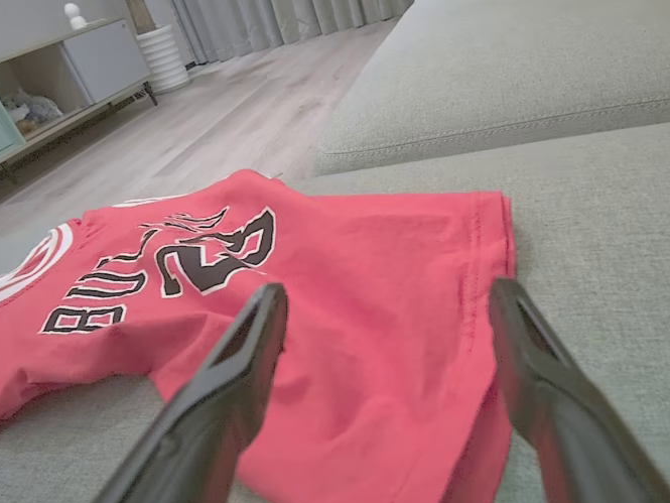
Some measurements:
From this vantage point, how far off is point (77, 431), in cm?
Approx. 22.8 centimetres.

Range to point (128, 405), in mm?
Approx. 230 millimetres.

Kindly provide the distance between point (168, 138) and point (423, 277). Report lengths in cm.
Approx. 219.8 centimetres.

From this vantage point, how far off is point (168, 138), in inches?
Approx. 87.5 inches.

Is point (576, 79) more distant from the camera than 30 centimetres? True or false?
True.

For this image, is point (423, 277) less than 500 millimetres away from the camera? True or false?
True.

